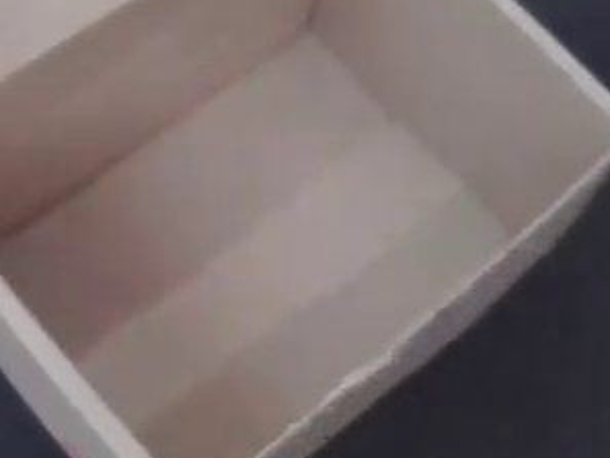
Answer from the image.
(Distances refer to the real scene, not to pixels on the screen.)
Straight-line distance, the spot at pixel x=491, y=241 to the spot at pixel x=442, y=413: 7 cm.
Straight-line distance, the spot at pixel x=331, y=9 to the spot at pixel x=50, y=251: 13 cm.
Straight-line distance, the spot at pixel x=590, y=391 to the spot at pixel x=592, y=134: 10 cm.
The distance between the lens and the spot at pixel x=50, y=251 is 38 cm.
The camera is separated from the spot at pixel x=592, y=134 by 33 cm.
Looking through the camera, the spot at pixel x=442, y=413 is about 37 cm away.
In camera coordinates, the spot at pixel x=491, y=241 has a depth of 40 cm.
